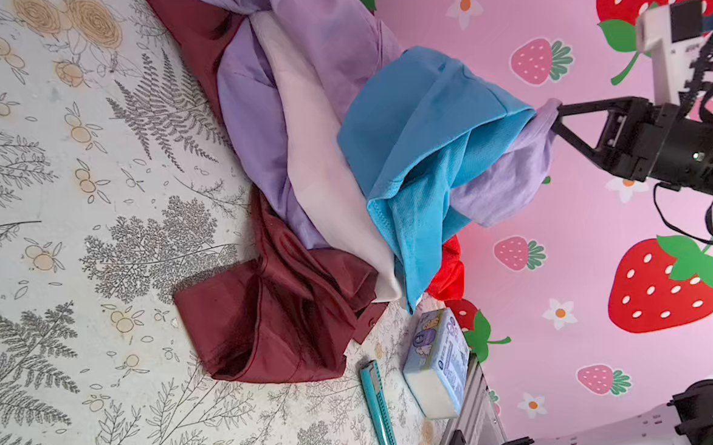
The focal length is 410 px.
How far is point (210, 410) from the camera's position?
1.103 feet

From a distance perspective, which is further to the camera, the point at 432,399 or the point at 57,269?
the point at 432,399

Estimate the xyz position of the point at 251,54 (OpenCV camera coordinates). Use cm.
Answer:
(-10.2, -15.5, 44.6)

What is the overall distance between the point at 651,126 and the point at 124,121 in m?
0.436

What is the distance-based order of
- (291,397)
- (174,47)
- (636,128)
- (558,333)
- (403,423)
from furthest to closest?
(558,333), (403,423), (174,47), (291,397), (636,128)

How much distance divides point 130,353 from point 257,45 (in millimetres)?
299

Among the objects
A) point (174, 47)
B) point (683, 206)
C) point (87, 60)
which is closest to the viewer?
point (87, 60)

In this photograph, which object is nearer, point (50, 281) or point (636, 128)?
point (50, 281)

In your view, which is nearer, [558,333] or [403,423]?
[403,423]

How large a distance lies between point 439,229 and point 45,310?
289 mm

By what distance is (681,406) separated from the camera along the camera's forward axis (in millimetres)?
418

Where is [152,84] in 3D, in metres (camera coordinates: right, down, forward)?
(-0.177, -0.112, 0.401)

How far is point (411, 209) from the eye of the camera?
35.3cm

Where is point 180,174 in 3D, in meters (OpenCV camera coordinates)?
(-0.154, -0.037, 0.391)

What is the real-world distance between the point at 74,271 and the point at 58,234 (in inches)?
0.98

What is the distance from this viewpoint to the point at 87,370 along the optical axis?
281mm

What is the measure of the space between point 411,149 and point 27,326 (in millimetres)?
278

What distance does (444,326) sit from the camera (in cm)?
62.4

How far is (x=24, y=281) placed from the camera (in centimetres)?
27.3

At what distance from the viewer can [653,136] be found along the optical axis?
326mm

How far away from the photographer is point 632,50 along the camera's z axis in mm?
600

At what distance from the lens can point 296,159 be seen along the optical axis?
1.344 ft

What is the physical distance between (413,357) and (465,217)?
0.916 feet
